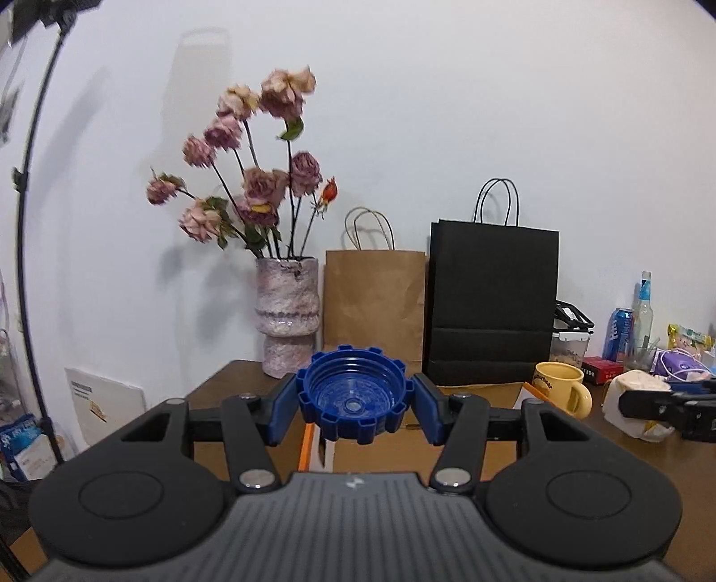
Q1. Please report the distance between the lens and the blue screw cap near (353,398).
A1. 14.1 centimeters.

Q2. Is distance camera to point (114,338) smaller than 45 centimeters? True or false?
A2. False.

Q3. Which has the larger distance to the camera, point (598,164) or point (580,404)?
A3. Point (598,164).

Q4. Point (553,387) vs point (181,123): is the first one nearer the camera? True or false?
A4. True.

